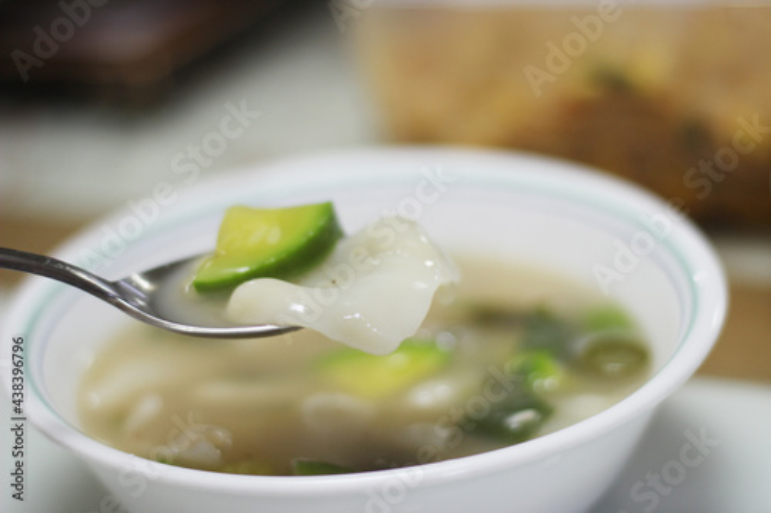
the dumpling piece at (x=356, y=288) long side (centimeters) = 4.9
the soup at (x=370, y=401) measured length (centimeters) = 13.4
the green zucchini piece at (x=269, y=244) longest visible dimension (centimeters) = 3.4
the soup at (x=370, y=401) z-depth (centimeters) = 32.5
